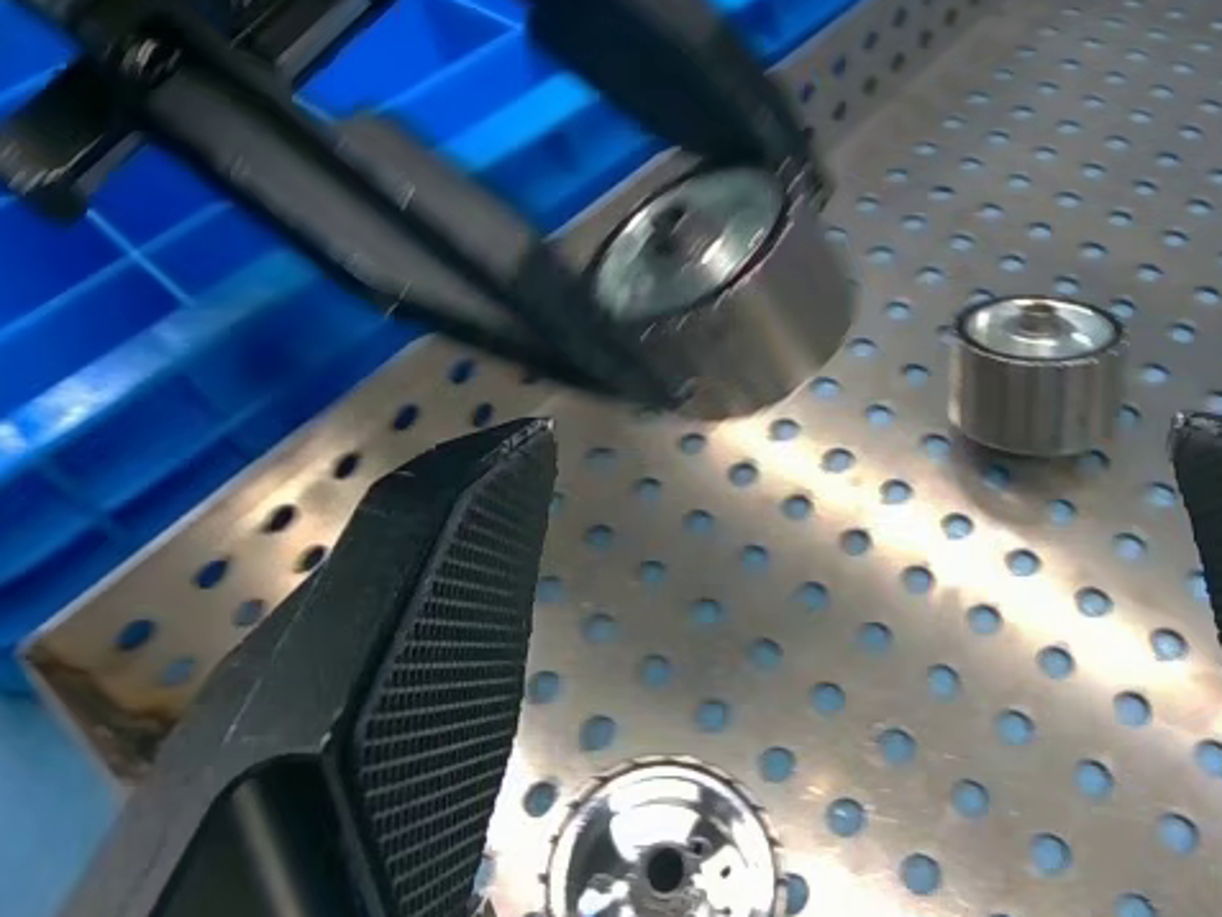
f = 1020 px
### How far should the jaws open to grab the metal roller near (1038, 362)? I need it in metres. Round it. Digits only.
0.04

